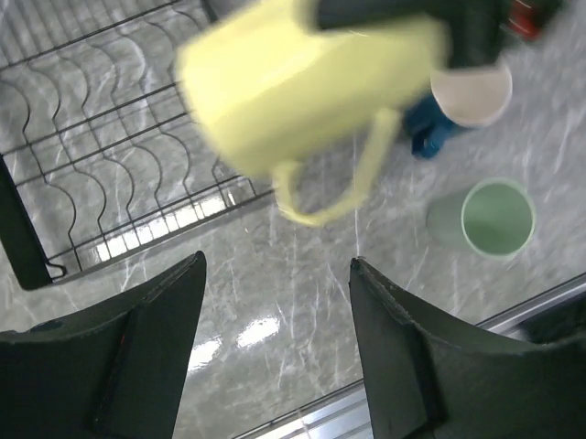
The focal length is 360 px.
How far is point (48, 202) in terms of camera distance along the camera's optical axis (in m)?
0.419

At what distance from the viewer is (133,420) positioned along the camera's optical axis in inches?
3.37

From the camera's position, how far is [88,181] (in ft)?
1.388

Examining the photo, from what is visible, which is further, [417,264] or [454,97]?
[417,264]

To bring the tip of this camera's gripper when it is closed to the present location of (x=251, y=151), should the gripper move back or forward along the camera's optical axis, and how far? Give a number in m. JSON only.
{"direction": "forward", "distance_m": 0.026}

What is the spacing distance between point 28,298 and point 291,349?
0.316m

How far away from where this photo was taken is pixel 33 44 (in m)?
0.422

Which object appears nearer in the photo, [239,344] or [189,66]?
[189,66]

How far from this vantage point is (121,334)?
0.257ft

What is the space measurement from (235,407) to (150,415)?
1.243 feet

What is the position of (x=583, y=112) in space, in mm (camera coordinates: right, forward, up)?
(392, 476, 146)

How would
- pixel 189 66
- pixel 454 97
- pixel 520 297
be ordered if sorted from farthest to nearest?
pixel 520 297 → pixel 454 97 → pixel 189 66

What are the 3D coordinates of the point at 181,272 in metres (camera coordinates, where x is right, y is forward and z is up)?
(-0.037, 0.121, -0.017)

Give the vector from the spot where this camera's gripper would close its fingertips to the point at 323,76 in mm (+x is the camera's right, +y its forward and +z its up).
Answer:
(19, 3, 80)

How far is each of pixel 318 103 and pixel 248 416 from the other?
0.402 meters

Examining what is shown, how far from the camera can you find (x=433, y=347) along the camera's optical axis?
0.207ft

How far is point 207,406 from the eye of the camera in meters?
0.428

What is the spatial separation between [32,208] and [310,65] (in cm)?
41.6

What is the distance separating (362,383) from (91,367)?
43.2 centimetres

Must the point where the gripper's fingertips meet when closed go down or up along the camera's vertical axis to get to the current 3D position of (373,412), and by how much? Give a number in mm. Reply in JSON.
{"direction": "down", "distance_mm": 41}

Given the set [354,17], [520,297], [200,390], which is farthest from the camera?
[520,297]

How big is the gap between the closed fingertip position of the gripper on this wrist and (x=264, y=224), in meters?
0.291

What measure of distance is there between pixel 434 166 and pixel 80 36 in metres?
0.465

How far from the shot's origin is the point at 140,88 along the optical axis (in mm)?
431

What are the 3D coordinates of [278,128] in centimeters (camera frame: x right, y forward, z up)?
(-0.6, 16.7, 4.4)

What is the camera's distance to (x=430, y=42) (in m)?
0.149
